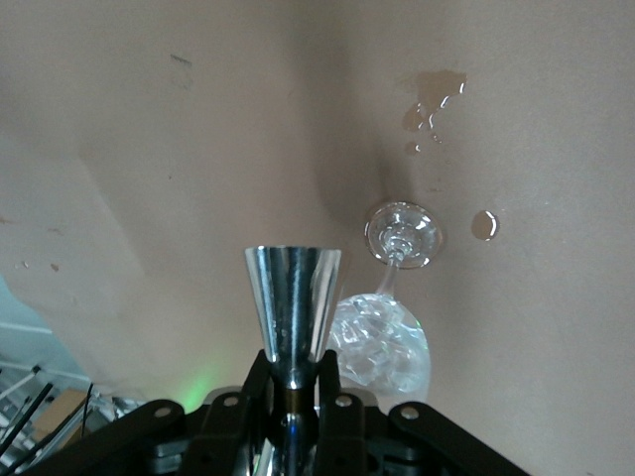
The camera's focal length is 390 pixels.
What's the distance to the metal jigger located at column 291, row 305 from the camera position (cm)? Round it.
Approximately 13 centimetres
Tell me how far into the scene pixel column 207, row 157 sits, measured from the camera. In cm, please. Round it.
Approximately 36 centimetres
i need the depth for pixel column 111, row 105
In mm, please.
Approximately 361 millimetres
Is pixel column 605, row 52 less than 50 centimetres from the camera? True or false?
True
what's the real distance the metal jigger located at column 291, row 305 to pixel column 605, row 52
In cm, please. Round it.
Approximately 24 centimetres
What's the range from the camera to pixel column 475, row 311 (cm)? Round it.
Approximately 36 centimetres
